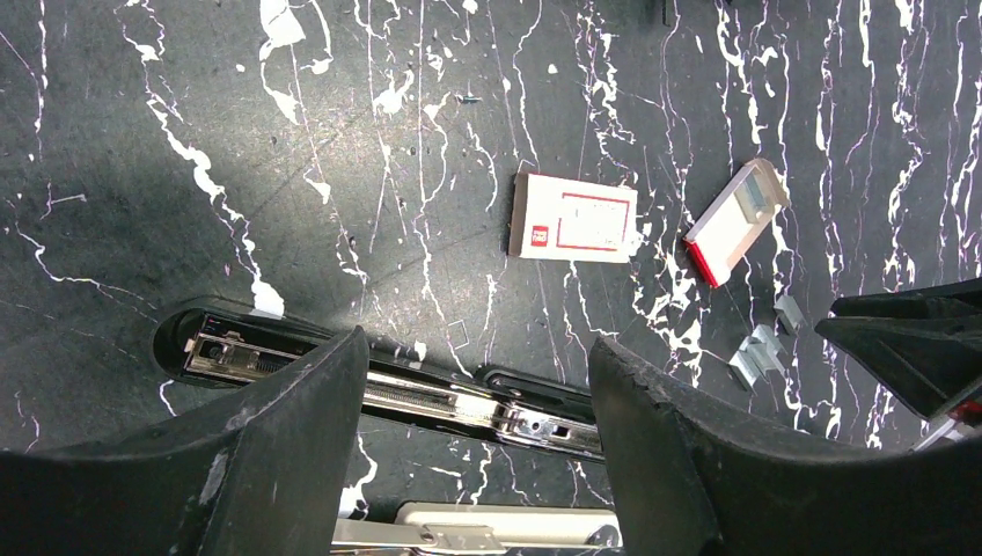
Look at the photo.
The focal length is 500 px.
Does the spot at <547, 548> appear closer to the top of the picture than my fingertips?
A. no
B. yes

A

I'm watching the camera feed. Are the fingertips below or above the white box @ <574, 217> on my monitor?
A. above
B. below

B

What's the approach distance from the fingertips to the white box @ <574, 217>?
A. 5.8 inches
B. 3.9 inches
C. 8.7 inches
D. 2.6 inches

B

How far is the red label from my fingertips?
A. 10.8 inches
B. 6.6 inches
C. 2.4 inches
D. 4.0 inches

D

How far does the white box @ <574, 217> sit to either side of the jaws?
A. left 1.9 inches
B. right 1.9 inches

B

